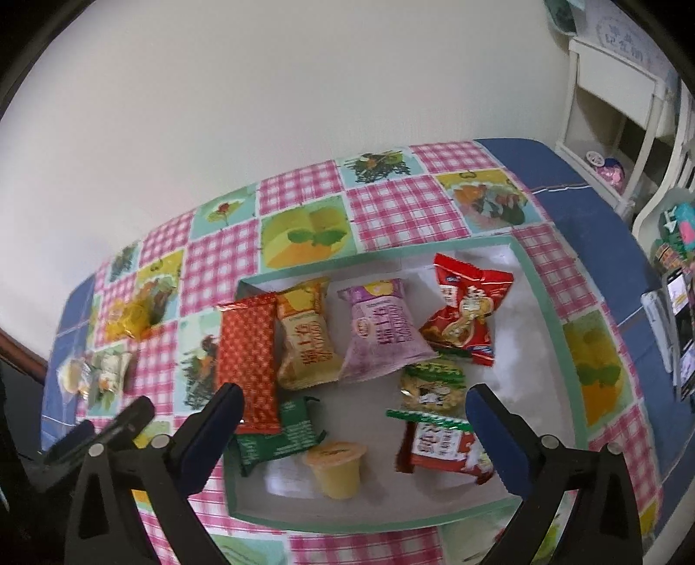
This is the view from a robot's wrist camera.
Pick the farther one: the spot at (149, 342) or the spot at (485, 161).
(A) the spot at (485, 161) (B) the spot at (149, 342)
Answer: A
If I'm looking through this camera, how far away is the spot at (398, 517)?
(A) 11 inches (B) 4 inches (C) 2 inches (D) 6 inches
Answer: D
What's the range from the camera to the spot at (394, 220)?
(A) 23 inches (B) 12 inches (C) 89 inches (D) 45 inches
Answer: B
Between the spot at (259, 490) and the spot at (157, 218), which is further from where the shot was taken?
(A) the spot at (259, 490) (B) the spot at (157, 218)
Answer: B
